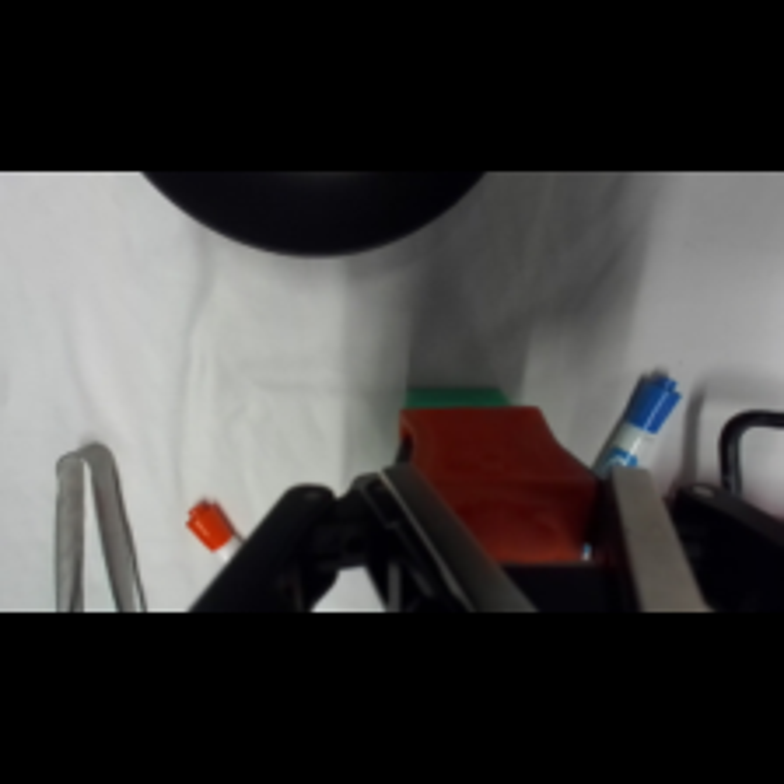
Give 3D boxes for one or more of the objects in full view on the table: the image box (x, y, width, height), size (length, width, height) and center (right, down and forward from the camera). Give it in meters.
- metal tongs: [56, 444, 91, 168], [0.122, 0.052, 0.016], [-0.197, 0.092, 0.274] m

